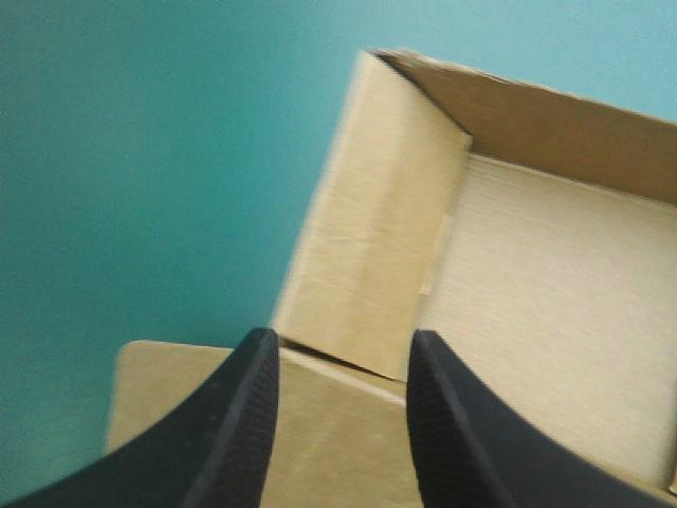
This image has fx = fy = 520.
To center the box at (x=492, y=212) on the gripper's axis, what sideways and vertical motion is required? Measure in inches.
Move the gripper 4.2 inches right and 1.8 inches down.
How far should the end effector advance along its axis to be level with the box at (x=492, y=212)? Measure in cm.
Something like 24.4 centimeters.
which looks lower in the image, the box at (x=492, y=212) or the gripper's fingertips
In the image, the gripper's fingertips appear lower than the box at (x=492, y=212).
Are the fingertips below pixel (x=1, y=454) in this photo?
No.
